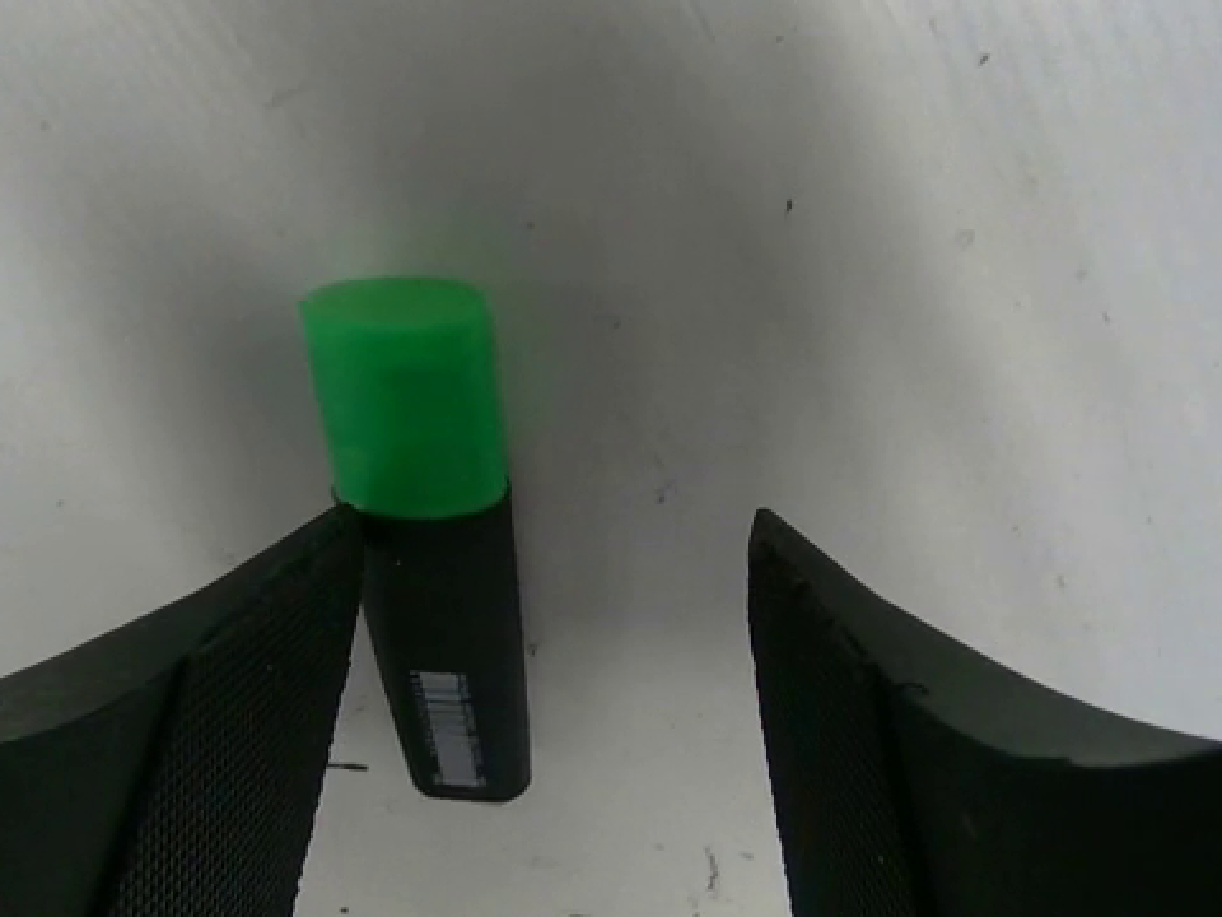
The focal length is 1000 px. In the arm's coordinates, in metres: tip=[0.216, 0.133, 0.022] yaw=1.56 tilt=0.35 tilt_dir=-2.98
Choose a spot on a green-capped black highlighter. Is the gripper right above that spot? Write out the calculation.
Green-capped black highlighter: at (426, 531)
Spot straight below the gripper: (560, 475)
Error right in the image: about -0.019 m
Error up in the image: about 0.000 m
Image right, in the arm's axes = (cos(yaw), sin(yaw)) = (cos(1.56), sin(1.56)) = (0.011, 1.000)
Image up, in the arm's axes = (-sin(yaw), cos(yaw)) = (-1.000, 0.011)
Move = error right * image right + error up * image up = -0.019 * (0.011, 1.000) + 0.000 * (-1.000, 0.011) = (0.000, -0.019) m
New position = tip + move = (0.216, 0.133) + (0.000, -0.019) = (0.216, 0.114) m
Distance to move = sqrt(0.000^2 + (-0.019)^2) = 0.019 m
Lined up (within 0.02 m)? 0.019 < 0.02, so yes
